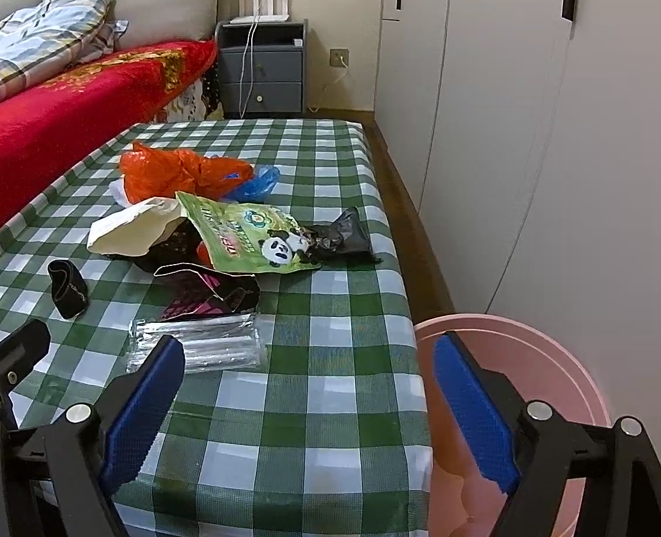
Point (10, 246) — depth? 32.4 cm.
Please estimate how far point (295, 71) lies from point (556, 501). 137.4 cm.
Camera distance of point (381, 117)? 140.5 cm.
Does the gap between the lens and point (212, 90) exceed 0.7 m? Yes.
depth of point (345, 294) 31.2 cm.
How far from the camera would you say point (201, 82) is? 103.4 cm.
